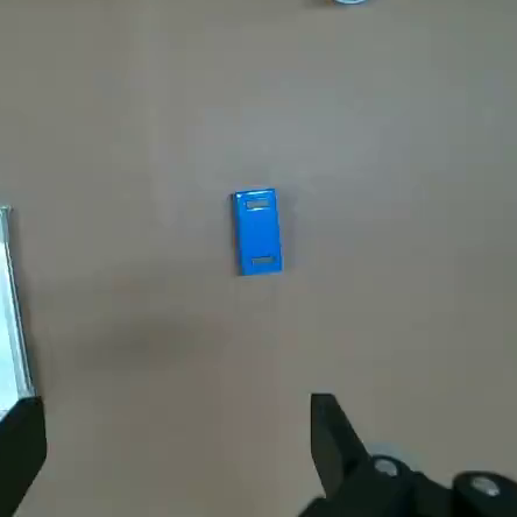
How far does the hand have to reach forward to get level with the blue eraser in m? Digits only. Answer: 0.429
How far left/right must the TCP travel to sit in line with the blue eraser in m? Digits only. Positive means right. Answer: +0.070
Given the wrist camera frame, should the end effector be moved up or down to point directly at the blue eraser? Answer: up
